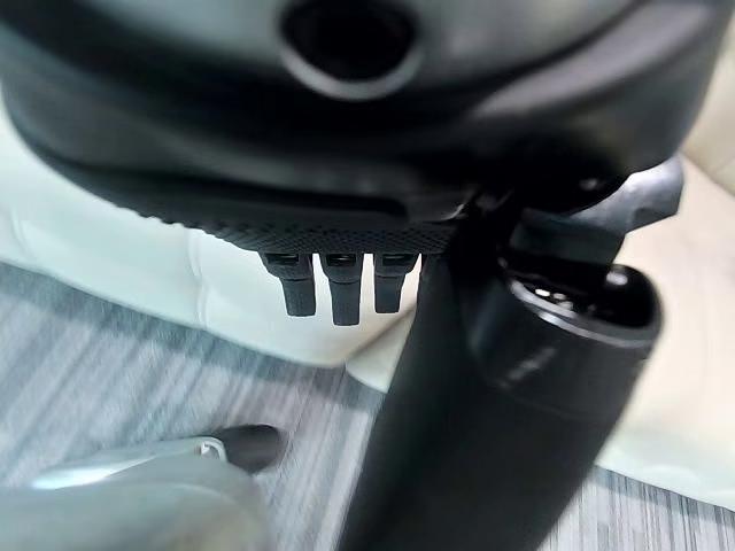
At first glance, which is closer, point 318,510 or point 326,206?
point 326,206

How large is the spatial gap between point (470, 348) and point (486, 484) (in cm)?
3.3

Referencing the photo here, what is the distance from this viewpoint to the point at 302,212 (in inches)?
2.46

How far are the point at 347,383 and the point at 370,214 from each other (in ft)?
2.055

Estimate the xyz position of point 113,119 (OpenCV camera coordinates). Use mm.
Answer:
(-38, -24, 49)

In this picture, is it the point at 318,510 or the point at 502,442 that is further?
the point at 318,510

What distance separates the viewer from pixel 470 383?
0.072 m

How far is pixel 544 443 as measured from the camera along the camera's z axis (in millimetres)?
72

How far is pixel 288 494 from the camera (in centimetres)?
57.5

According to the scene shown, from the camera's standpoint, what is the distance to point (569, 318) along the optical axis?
63 mm

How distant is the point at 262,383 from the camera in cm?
61.0

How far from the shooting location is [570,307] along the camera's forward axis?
66mm

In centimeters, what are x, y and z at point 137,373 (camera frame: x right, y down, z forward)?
(-39.7, 13.7, 56.2)

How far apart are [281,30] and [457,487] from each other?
0.091 metres

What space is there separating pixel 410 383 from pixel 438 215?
0.042 metres

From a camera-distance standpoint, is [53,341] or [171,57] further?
[53,341]

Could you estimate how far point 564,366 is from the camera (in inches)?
2.53

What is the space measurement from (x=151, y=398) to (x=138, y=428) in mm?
45

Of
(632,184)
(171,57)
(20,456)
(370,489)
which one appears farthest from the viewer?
(20,456)

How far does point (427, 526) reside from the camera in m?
0.087

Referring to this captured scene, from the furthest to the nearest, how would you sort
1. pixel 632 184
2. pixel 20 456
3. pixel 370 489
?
pixel 20 456, pixel 370 489, pixel 632 184

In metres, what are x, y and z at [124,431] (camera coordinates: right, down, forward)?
(-0.392, 0.215, 0.526)

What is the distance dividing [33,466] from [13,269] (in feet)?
0.994
